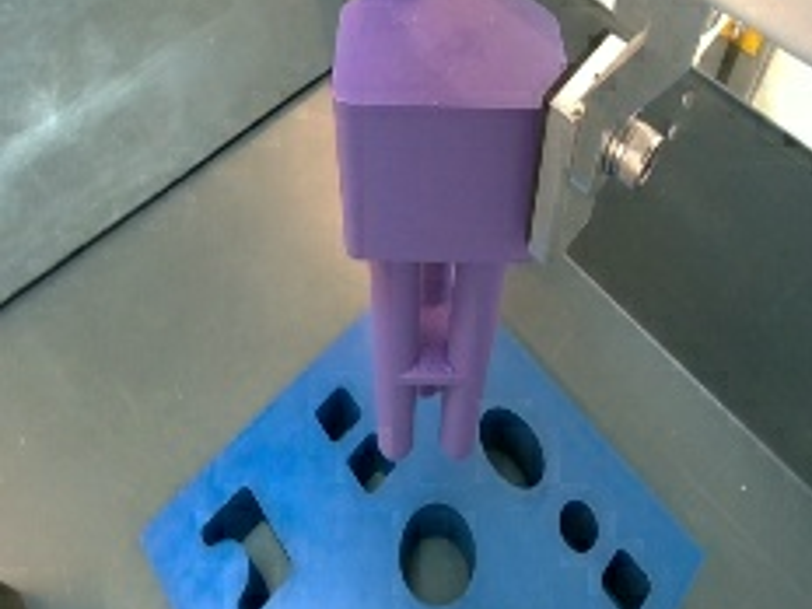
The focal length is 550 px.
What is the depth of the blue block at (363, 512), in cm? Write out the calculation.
Physical span ≈ 29.0 cm
Opposite edges: (162, 512), (666, 512)
Span in pixels = 666 − 162 = 504 px
Depth = focal length × physical span / span in pixels = 550 × 29.0 / 504 = 31.6 cm
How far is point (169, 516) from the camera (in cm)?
30.9
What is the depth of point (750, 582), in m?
0.348
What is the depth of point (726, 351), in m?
0.387
